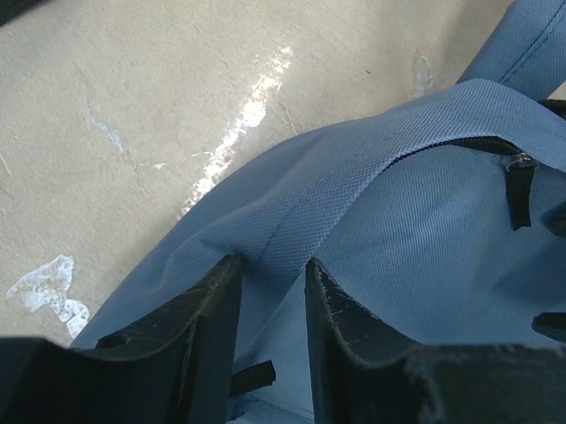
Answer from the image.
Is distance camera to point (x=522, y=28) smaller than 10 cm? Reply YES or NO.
NO.
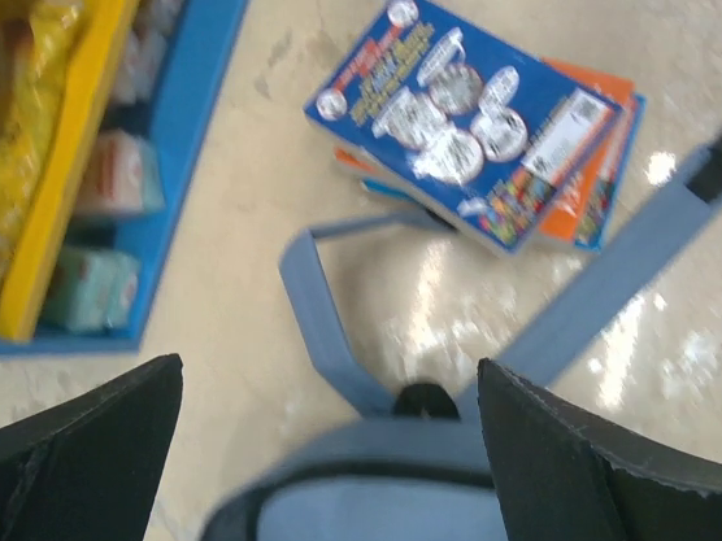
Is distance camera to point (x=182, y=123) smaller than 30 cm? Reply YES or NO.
NO.
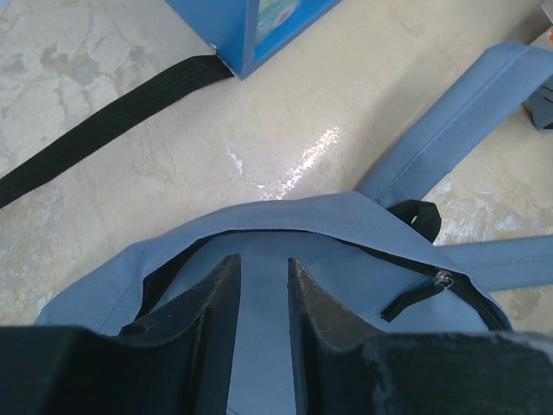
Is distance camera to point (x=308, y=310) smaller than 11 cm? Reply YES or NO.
YES.
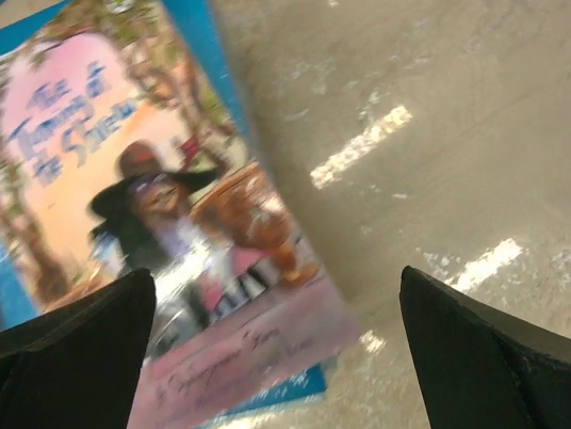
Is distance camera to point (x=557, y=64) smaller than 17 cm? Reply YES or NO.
NO.
